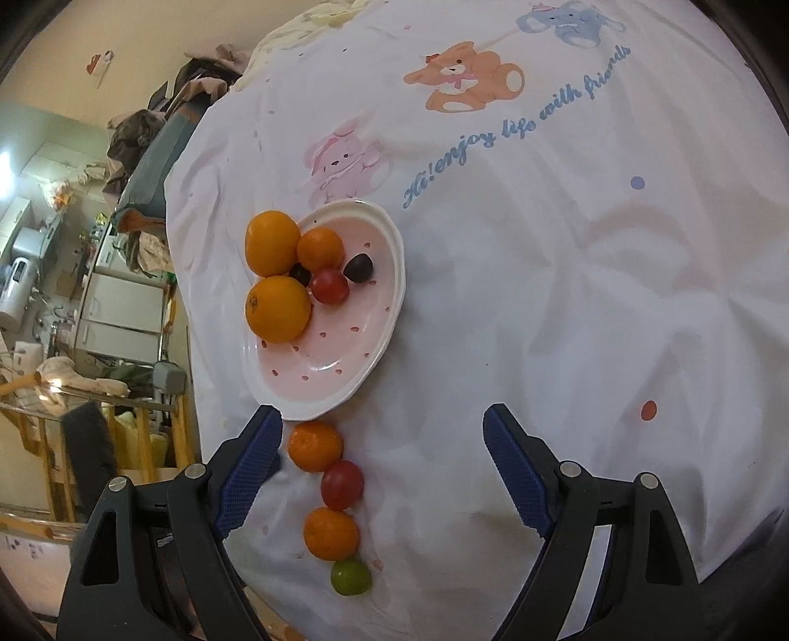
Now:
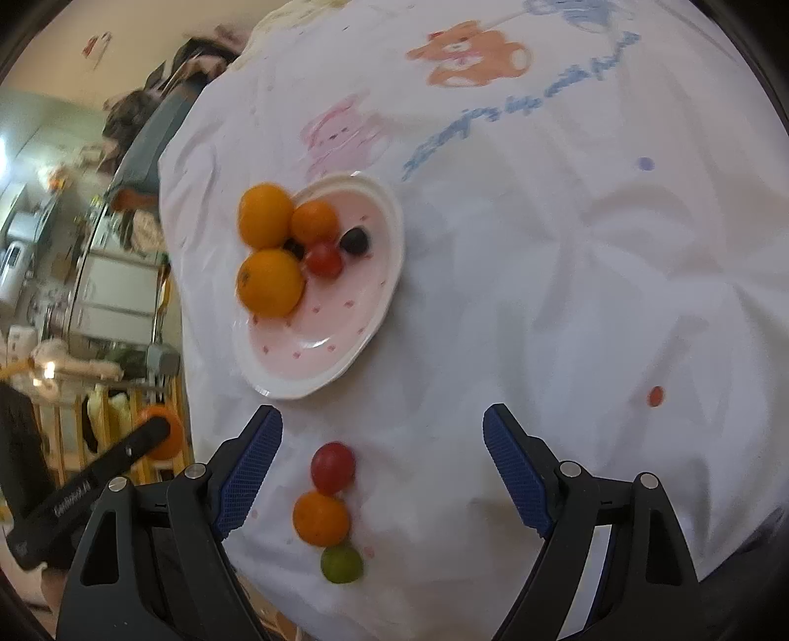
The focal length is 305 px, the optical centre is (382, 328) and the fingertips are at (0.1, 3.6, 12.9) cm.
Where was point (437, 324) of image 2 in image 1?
[439, 348]
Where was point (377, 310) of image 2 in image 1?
[383, 335]
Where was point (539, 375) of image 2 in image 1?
[536, 396]
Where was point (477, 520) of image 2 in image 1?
[479, 533]
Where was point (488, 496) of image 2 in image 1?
[489, 509]
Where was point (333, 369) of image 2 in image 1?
[341, 392]
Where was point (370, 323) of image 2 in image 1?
[375, 348]
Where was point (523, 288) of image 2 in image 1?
[521, 313]
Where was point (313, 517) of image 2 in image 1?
[323, 532]
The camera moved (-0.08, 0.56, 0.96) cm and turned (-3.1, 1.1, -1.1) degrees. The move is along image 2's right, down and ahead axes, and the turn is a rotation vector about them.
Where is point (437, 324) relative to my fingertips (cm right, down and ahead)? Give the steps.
Same point in image 1: (439, 348)
Lens distortion: small
With the camera's turn undone = (439, 348) rotated by (3.1, -1.1, 1.1) degrees = (433, 332)
Shift in y = 332 - 324 = 8 px, too small to triangulate
Estimated depth ≈ 18.3 cm
Right of the camera = (x - centre x) · depth / focal length = (437 - 382) · 18.3 / 305 = 3.3 cm
Down from the camera = (y - centre y) · depth / focal length = (324 - 328) · 18.3 / 305 = -0.2 cm
From the fingertips = (right, down, depth) - fingertips = (3.3, -0.2, 18.3) - (0.1, 3.6, 12.9) = (3.2, -3.8, 5.4) cm
Is that point where the fingertips would close? no
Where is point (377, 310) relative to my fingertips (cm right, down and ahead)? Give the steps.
Same point in image 1: (383, 335)
Lens distortion: small
With the camera's turn undone = (383, 335) rotated by (3.1, -1.1, 1.1) degrees = (377, 318)
Shift in y = 318 - 310 = 8 px, too small to triangulate
Estimated depth ≈ 18.9 cm
Right of the camera = (x - centre x) · depth / focal length = (377 - 382) · 18.9 / 305 = -0.3 cm
Down from the camera = (y - centre y) · depth / focal length = (310 - 328) · 18.9 / 305 = -1.1 cm
From the fingertips = (right, down, depth) - fingertips = (-0.3, -1.1, 18.9) - (0.1, 3.6, 12.9) = (-0.4, -4.7, 6.0) cm
Is that point where the fingertips would close? no
